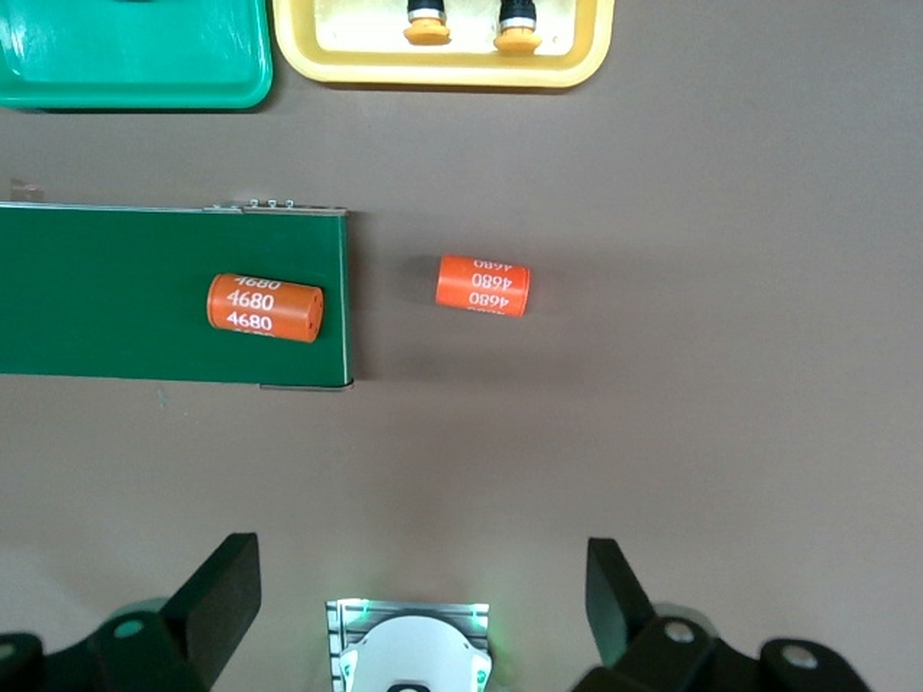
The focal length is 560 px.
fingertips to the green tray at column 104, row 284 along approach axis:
0.316 m
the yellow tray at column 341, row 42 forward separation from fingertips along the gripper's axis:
0.336 m
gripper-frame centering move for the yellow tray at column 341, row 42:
Left: 0.090 m / up: 0.280 m
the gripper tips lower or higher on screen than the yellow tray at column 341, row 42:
Lower
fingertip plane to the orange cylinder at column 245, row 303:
0.297 m
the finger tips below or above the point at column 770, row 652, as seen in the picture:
Above
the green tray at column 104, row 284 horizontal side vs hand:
Left
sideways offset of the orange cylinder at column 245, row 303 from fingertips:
Left: 0.164 m
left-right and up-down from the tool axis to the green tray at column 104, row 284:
Left: 0.290 m / up: 0.078 m
